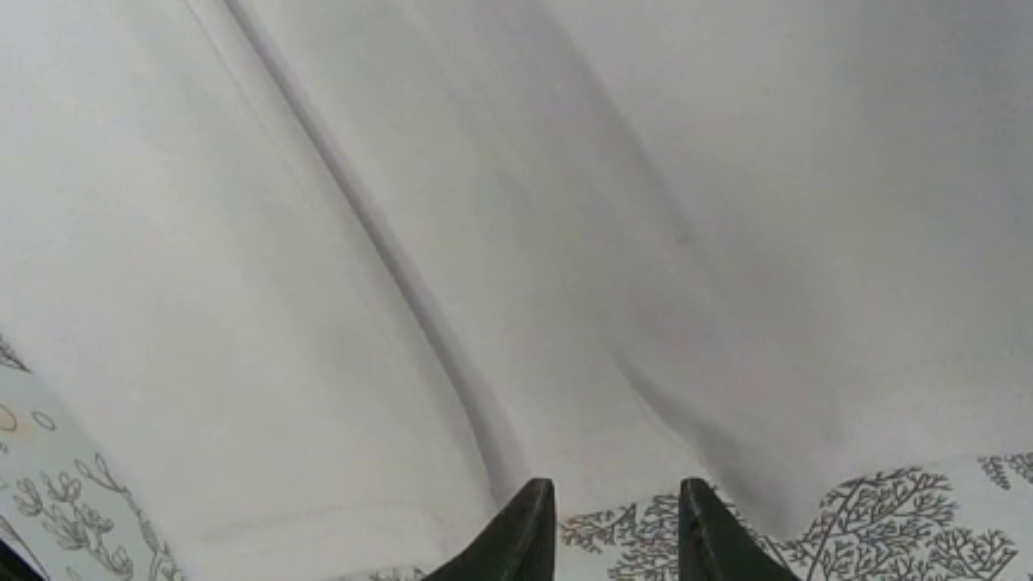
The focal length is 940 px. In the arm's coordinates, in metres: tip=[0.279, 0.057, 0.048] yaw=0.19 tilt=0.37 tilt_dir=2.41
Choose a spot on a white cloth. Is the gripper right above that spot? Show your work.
White cloth: at (408, 151)
Where the gripper would land: (660, 370)
Gap right in the image ≈ -0.047 m
Gap up in the image ≈ 0.041 m
Image right, in the arm's axes = (cos(yaw), sin(yaw)) = (cos(0.19), sin(0.19)) = (0.982, 0.189)
Image up, in the arm's axes = (-sin(yaw), cos(yaw)) = (-0.189, 0.982)
Move = gap right × image right + gap up × image up = -0.047 × (0.982, 0.189) + 0.041 × (-0.189, 0.982) = (-0.054, 0.031) m
Goal = tip + move = (0.279, 0.057) + (-0.054, 0.031) = (0.225, 0.088) m
Distance to move = √((-0.054)² + 0.031²) = 0.062 m
Lined up (within 0.02 m)? 0.062 ≥ 0.02, so no
